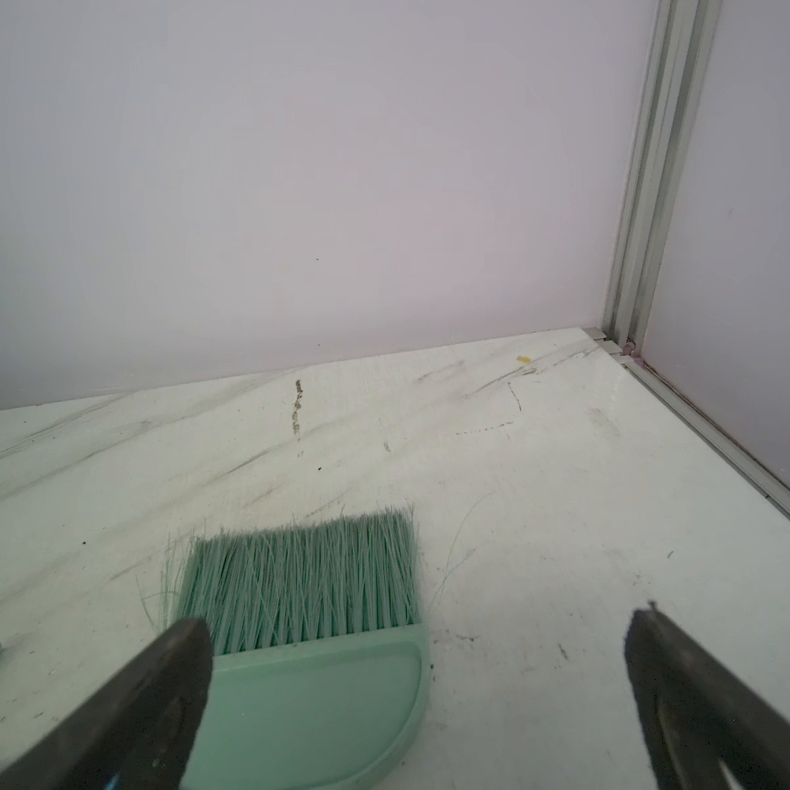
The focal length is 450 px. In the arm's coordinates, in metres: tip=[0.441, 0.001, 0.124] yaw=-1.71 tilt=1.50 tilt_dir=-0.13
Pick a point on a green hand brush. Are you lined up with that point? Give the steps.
Green hand brush: pixel (309, 581)
Where the gripper would land, going straight down: below the picture
Gap right in the picture ≈ -0.056 m
Gap up in the picture ≈ 0.089 m
Picture right, in the arm's axes = (cos(yaw), sin(yaw)) = (cos(-1.71), sin(-1.71)) = (-0.139, -0.990)
Picture up, in the arm's axes = (-sin(yaw), cos(yaw)) = (0.990, -0.139)
Move = gap right × picture right + gap up × picture up = -0.056 × (-0.139, -0.990) + 0.089 × (0.990, -0.139) = (0.096, 0.043) m
New position = tip + move = (0.441, 0.001) + (0.096, 0.043) = (0.537, 0.044) m
Length of the move = √(0.096² + 0.043²) = 0.105 m
Lined up (within 0.02 m)? 0.105 ≥ 0.02, so no
